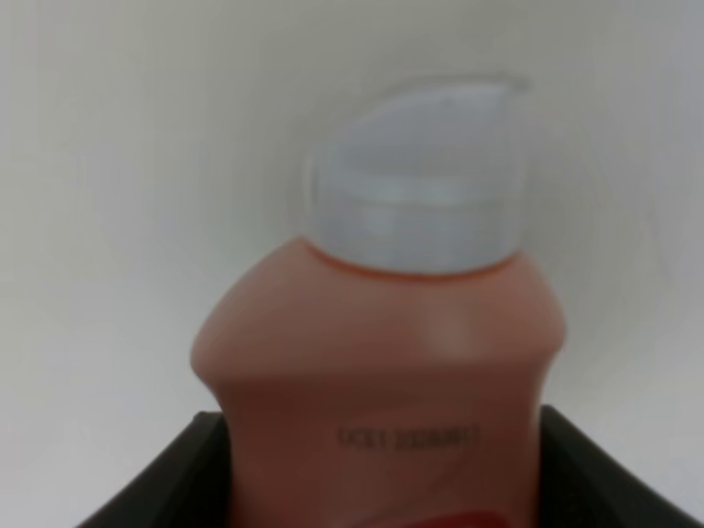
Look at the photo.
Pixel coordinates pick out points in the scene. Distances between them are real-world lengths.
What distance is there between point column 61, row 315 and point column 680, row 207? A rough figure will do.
About 13 cm.
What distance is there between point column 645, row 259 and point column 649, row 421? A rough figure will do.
About 4 cm.
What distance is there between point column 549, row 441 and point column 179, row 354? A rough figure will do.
About 9 cm.
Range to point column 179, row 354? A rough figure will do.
About 16 cm.
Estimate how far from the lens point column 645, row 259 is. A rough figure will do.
About 14 cm.
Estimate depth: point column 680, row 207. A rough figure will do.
About 13 cm.
